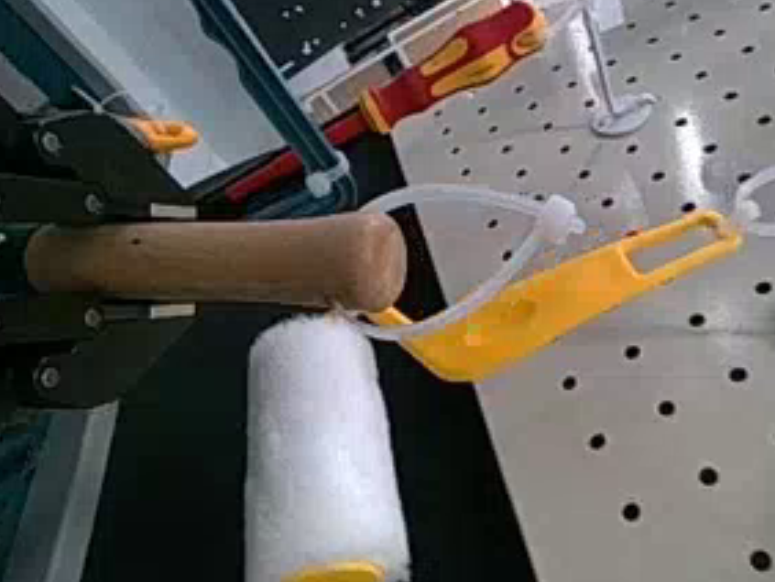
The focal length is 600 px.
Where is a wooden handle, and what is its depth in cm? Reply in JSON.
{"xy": [311, 262], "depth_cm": 10.4}
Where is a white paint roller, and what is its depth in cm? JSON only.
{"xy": [322, 503], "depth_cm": 15.1}
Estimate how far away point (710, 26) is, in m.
0.37
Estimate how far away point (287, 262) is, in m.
0.10
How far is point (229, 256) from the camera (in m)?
0.11
